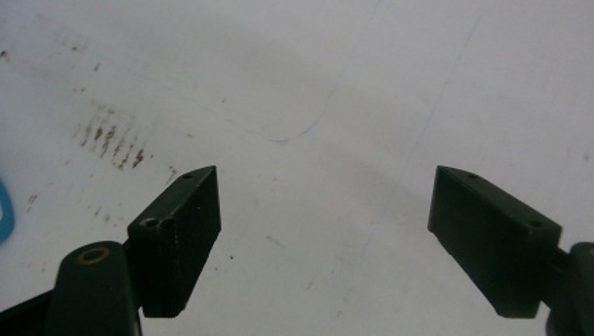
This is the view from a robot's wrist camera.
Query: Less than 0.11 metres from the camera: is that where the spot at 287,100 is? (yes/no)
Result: No.
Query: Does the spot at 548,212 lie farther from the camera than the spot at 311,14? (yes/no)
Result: No.
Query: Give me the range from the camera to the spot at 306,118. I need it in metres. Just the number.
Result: 0.23
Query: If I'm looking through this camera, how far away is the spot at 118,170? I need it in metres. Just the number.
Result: 0.25
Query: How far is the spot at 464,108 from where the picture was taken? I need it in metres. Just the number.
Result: 0.21
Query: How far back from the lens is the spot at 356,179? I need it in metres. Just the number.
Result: 0.22
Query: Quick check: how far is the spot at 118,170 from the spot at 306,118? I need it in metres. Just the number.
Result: 0.16
